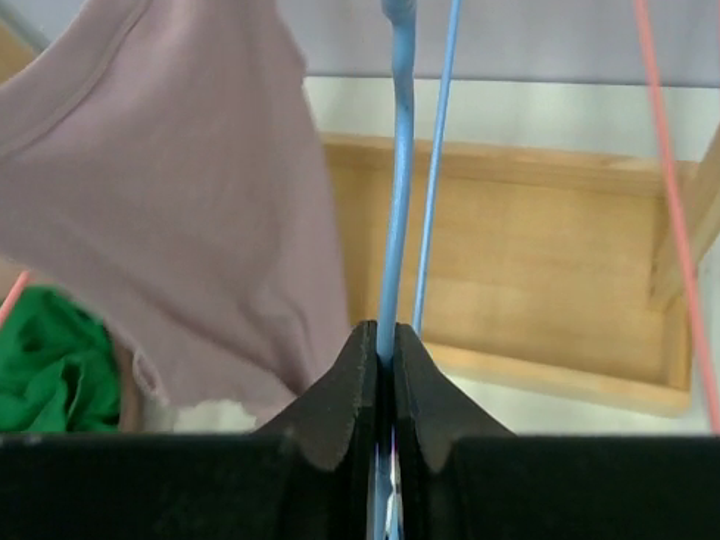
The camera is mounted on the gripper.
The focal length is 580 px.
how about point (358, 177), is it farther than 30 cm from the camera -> Yes
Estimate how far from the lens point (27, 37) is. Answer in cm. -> 83.7 cm
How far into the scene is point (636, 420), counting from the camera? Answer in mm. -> 502 mm
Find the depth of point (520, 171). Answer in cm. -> 60.1 cm
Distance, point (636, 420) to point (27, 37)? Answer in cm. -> 92.4 cm
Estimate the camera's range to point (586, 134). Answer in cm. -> 63.0 cm
